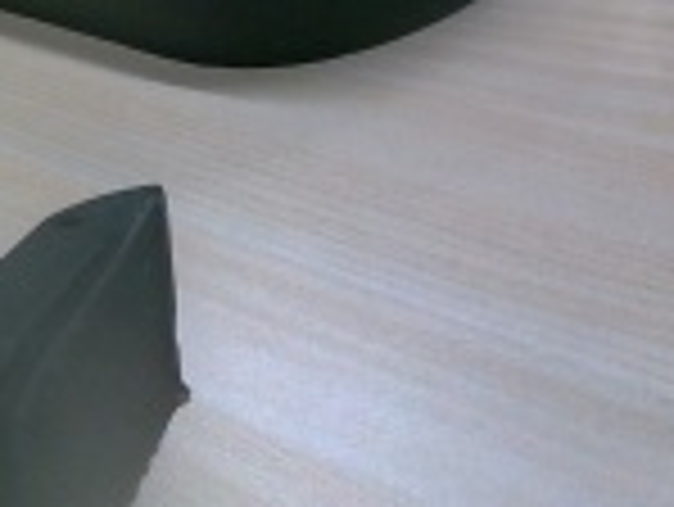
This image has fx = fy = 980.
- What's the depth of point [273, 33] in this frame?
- 21.9 centimetres or so.
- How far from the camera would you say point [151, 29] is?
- Roughly 23.3 centimetres.
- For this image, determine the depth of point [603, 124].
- It's 19.1 centimetres away.
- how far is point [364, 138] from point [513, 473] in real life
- About 8.1 centimetres.
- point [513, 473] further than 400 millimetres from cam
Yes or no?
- No.
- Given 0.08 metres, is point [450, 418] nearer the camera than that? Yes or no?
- No.
